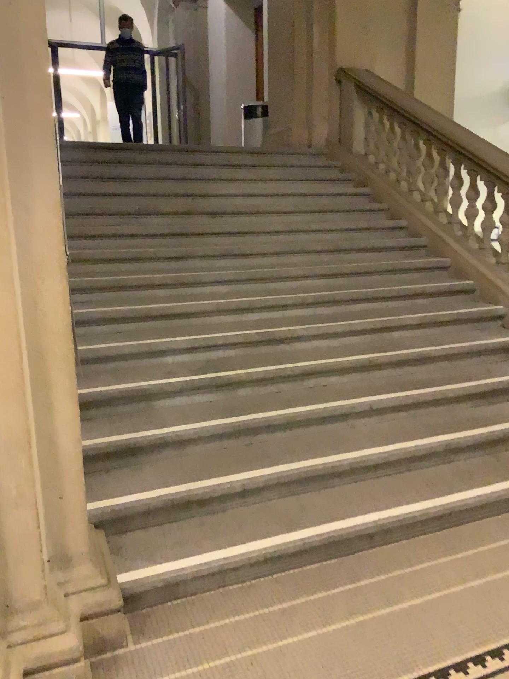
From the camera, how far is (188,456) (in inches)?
110

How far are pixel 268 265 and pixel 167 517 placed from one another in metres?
2.36

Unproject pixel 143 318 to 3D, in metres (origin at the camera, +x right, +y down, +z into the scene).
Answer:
(-0.71, -0.09, 3.64)

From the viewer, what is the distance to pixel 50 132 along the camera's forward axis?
1.70 metres

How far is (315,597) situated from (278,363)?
57.6 inches

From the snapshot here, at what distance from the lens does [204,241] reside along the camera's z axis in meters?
4.52

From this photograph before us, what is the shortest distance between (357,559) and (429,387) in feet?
4.37

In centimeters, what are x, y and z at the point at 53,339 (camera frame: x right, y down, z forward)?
(-63, 2, 176)

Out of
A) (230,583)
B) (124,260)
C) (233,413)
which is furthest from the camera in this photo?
(124,260)

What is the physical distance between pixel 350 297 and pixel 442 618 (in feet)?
8.06

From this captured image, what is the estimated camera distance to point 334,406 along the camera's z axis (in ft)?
10.6

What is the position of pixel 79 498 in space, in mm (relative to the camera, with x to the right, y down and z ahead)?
(-624, 597, 2021)

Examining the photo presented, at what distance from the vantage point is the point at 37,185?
5.63ft

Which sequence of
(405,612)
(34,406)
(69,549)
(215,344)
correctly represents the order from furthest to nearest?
(215,344), (405,612), (69,549), (34,406)

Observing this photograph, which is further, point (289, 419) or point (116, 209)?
point (116, 209)

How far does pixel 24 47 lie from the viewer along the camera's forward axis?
1.64 metres

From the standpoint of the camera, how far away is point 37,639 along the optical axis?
69.8 inches

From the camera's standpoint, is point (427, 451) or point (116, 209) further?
point (116, 209)

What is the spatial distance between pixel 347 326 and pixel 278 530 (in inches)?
69.3

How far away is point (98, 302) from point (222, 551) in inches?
76.0

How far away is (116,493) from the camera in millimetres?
2512

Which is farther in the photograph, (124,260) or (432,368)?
(124,260)

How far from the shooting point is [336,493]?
2744mm
